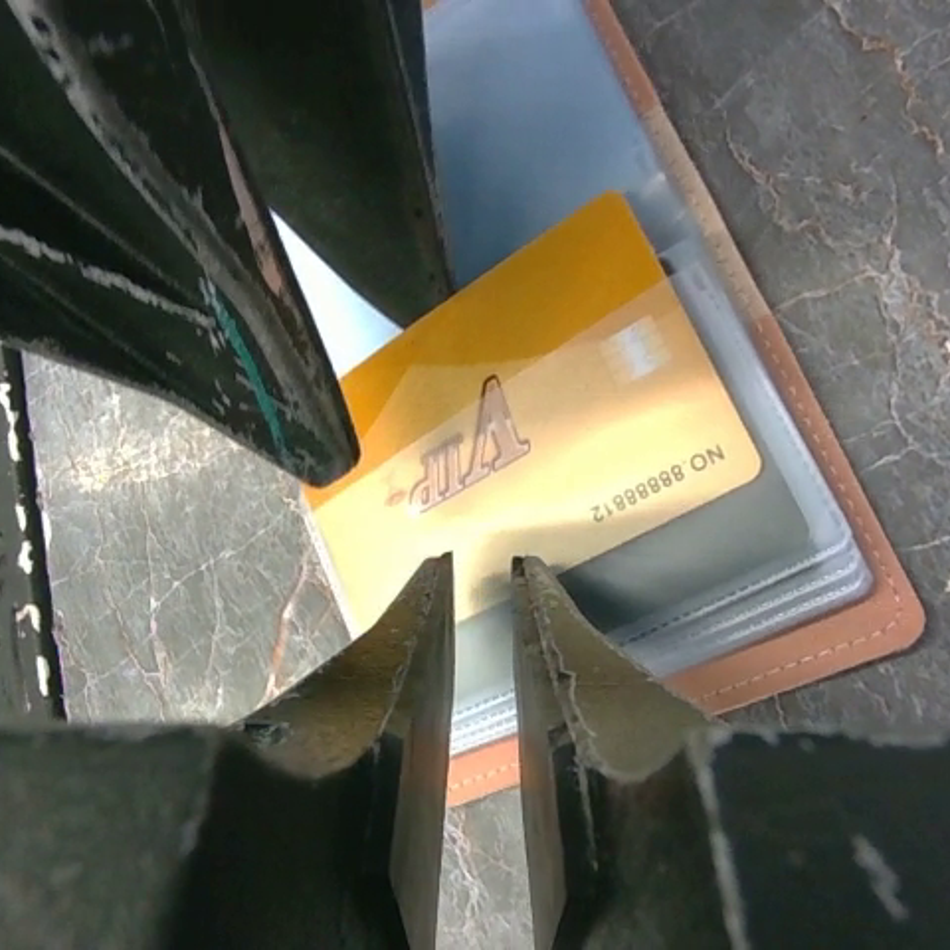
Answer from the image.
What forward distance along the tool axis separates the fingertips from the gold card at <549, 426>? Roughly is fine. 2 centimeters
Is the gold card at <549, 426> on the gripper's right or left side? right
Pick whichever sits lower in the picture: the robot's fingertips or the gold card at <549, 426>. the robot's fingertips
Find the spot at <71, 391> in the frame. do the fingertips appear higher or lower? lower
